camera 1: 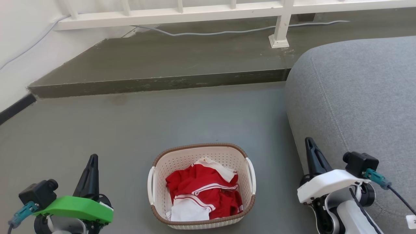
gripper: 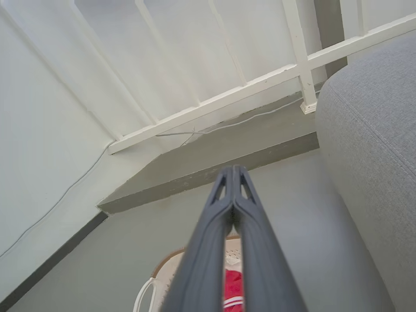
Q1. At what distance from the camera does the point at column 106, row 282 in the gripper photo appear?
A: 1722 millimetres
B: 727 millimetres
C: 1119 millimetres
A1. B

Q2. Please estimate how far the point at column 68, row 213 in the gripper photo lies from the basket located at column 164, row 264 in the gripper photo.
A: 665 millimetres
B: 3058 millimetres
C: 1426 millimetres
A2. A

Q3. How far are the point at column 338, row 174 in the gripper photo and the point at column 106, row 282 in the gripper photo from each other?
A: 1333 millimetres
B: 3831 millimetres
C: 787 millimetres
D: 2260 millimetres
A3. C

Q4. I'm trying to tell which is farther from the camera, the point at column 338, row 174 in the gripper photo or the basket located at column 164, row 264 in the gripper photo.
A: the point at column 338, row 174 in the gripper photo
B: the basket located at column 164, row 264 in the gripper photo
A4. B

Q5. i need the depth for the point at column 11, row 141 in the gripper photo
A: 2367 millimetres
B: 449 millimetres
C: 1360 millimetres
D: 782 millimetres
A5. D

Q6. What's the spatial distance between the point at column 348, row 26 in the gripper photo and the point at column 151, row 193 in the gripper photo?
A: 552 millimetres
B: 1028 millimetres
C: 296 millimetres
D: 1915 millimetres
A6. B

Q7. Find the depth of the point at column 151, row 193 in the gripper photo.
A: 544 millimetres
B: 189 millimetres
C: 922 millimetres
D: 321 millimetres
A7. C

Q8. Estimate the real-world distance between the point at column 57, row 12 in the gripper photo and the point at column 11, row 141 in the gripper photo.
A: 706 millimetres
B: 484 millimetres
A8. B

